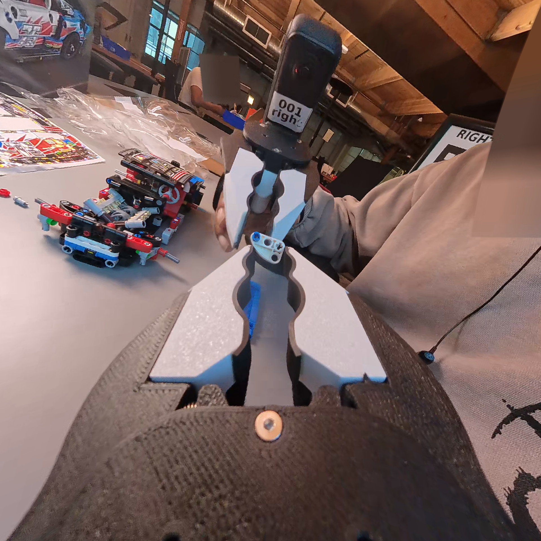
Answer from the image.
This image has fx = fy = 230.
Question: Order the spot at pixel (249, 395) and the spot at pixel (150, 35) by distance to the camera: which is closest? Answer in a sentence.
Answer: Pretty sure it's the spot at pixel (249, 395).

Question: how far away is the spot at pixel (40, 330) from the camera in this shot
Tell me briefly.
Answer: 140 mm, roughly.

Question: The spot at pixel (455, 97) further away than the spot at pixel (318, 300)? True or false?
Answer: True.

